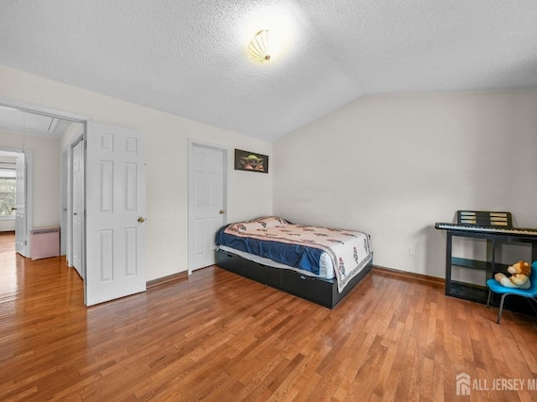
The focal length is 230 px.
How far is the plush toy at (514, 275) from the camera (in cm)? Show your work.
Endpoints: (494, 274), (530, 274)
True size ≈ 35.8 cm
Size in pixels = 530 - 494 = 36 px
Depth = focal length * true size / size in pixels = 230 * 35.8 / 36 = 228.7 cm
